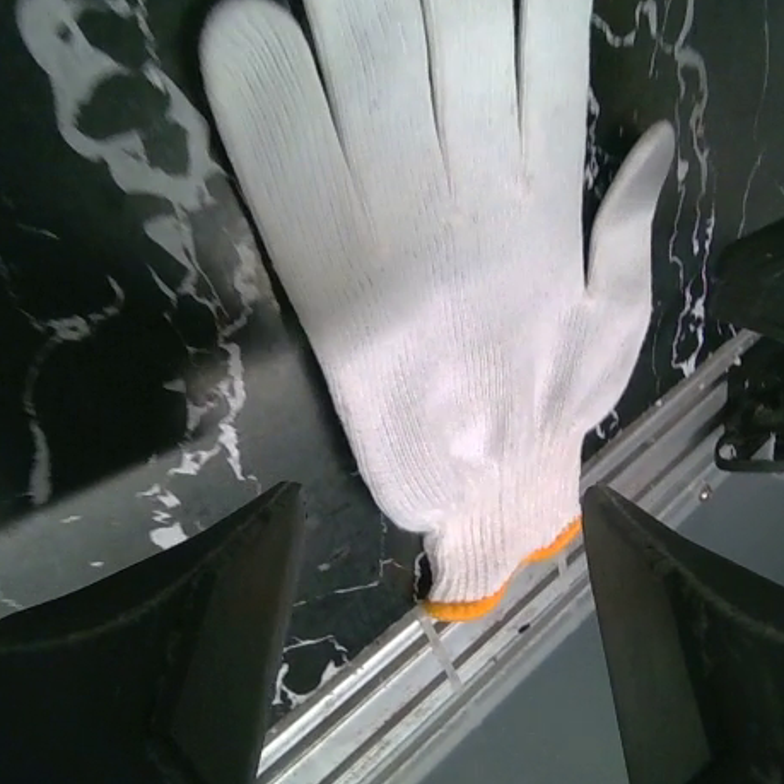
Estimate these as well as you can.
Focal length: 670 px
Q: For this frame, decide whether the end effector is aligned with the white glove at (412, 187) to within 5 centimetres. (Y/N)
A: Y
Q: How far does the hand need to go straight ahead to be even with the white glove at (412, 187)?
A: ~68 millimetres
